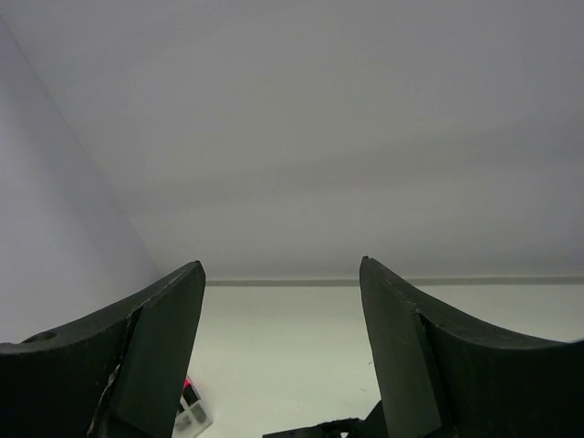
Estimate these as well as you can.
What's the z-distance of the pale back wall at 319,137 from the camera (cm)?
Approximately 66.1 centimeters.

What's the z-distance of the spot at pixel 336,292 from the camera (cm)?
Approximately 79.0 centimeters.

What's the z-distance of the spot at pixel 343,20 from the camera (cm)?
Approximately 54.7 centimeters.

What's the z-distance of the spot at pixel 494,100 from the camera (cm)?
Approximately 54.1 centimeters.

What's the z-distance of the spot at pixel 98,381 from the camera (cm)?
Approximately 7.0 centimeters.

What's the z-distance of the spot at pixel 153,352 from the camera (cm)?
Approximately 9.6 centimeters.

